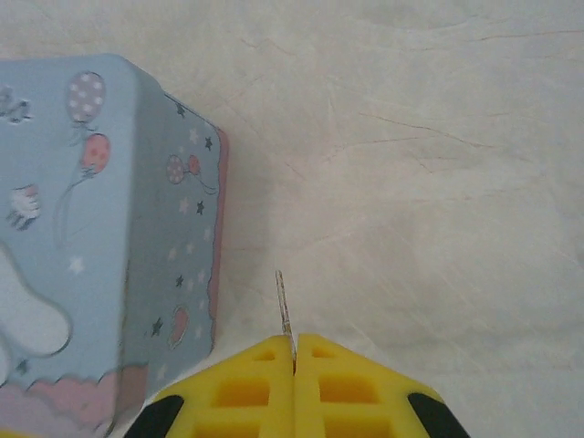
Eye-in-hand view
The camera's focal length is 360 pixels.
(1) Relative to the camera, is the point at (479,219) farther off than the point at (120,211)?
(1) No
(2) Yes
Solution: (2) Yes
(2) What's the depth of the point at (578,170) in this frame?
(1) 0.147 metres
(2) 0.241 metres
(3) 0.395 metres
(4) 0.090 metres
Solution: (1) 0.147 metres
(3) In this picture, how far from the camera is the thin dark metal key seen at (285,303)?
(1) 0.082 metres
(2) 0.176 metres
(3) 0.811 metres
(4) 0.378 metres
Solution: (2) 0.176 metres
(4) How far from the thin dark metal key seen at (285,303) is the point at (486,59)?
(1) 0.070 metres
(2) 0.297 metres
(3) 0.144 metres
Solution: (3) 0.144 metres
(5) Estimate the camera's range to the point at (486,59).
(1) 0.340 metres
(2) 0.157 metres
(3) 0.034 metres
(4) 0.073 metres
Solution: (2) 0.157 metres
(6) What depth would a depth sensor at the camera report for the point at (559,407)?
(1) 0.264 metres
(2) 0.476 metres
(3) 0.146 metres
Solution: (3) 0.146 metres
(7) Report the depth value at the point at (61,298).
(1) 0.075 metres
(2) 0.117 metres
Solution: (2) 0.117 metres
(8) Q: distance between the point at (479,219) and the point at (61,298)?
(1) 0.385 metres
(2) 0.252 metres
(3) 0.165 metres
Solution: (3) 0.165 metres
